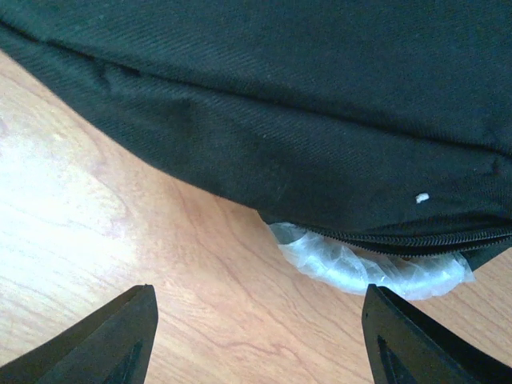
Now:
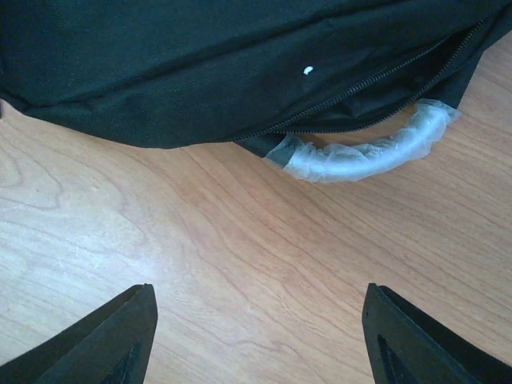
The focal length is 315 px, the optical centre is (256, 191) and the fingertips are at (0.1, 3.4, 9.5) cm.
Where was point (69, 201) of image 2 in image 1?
[17, 149]
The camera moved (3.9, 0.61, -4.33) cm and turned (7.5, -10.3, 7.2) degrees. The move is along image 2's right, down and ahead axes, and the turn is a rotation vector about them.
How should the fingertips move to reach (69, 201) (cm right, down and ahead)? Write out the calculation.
Same point in image 1: (17, 149)
Lens distortion: small
Without the rotation = (17, 149) rotated by (-7.5, 10.3, -7.2) degrees = (96, 216)
Parallax in x = 96 - 69 = 27 px
Pixels from centre = 96 - 256 = -160 px
Depth = (focal length * move right - pixels from centre * move ahead) / parallax = (315 * 3.9 - (-160) * (-4.33)) / 27 = (1228.5 - 692.8) / 27 = 535.7 / 27 = 19.8 cm
Right of the camera ~ -11.9 cm
Down from the camera ~ 0.6 cm
Offset = (right, down, depth) - fingertips = (-11.9, 0.6, 19.8) - (0.1, 3.4, 9.5) = (-12.0, -2.8, 10.3) cm
Between the fingers? no
